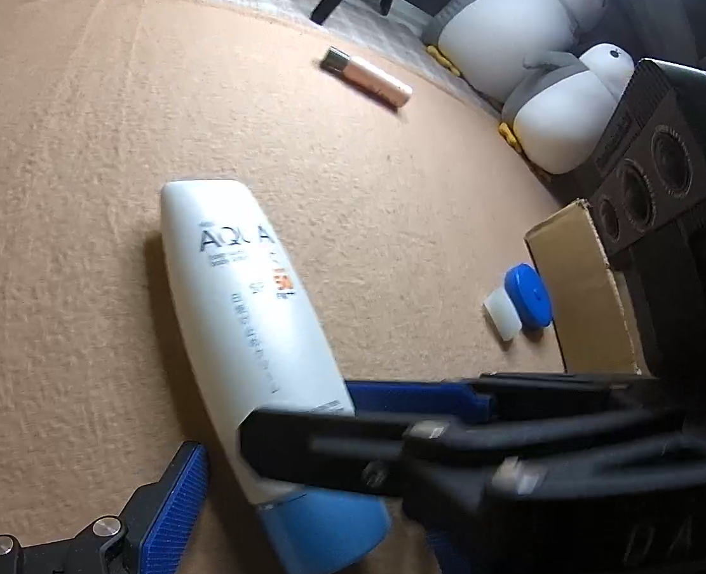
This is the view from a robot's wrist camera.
Need the farther of the surface at (x=424, y=77) and the surface at (x=473, y=445) from the camera.
=> The surface at (x=424, y=77)
Which one is farther, camera-wise: the surface at (x=461, y=197) or the surface at (x=86, y=317)?
=> The surface at (x=461, y=197)
How far off is the surface at (x=232, y=292) from whoever took this picture?
=> 0.114 m
For this image, determine the depth of the surface at (x=519, y=400).
=> 0.124 m
